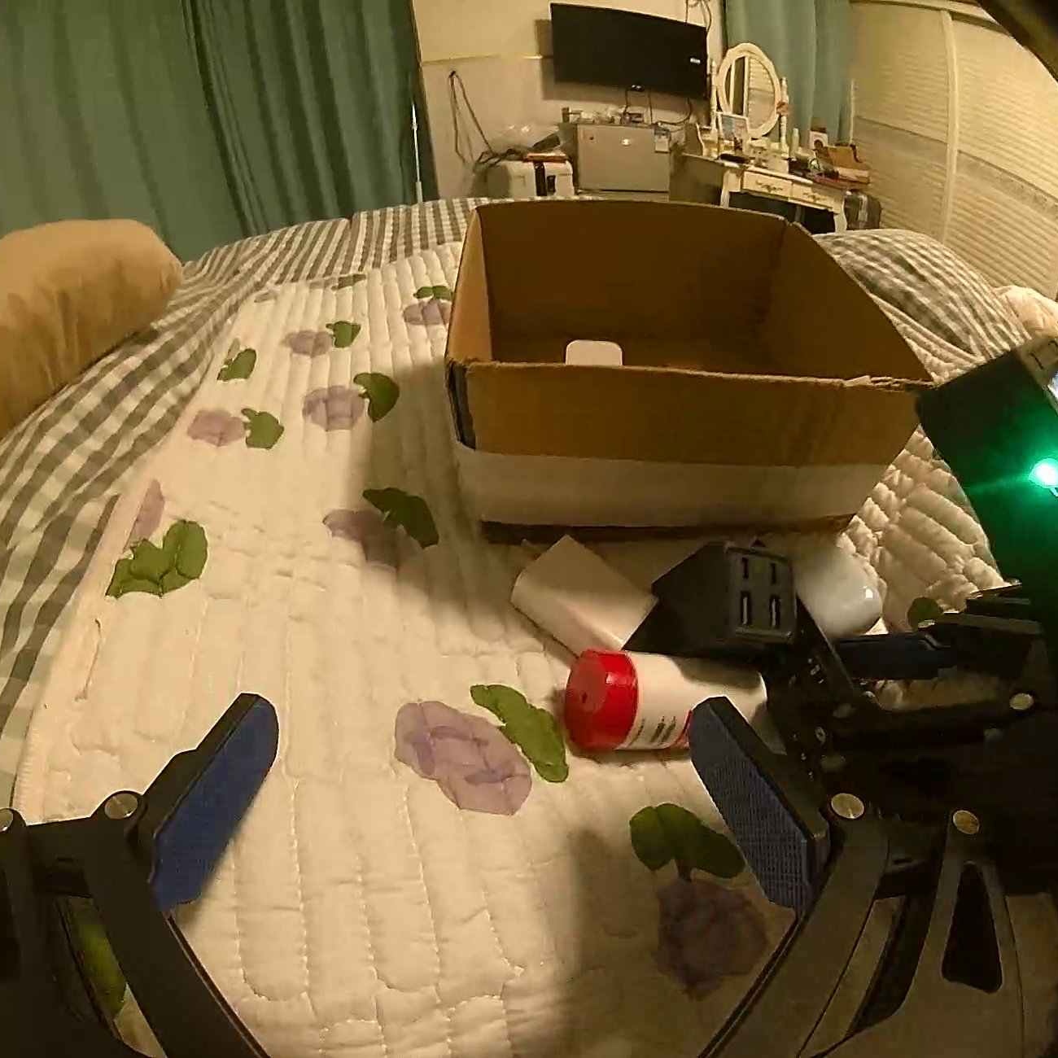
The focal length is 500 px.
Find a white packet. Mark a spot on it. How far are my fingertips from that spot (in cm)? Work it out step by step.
Where the fingertips would meet: at (480, 688), depth ≈ 13.1 cm
White packet: at (583, 603), depth ≈ 20.4 cm
Ahead = object depth − fingertip depth = 20.4 − 13.1 = 7.3 cm
Right of the fingertips ≈ 4.2 cm
Down from the fingertips ≈ -1.6 cm
Total distance = √(ahead² + right² + down²) = √(7.3² + 4.2² + (-1.6)²) = 8.6 cm
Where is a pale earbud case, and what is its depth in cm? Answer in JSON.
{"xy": [840, 598], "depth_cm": 18.3}
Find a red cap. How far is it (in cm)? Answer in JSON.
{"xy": [624, 709], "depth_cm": 15.9}
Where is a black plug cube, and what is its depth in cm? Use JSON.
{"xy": [730, 603], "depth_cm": 16.0}
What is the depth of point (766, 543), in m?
0.237
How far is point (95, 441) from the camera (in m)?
0.188
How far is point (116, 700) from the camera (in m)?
0.103
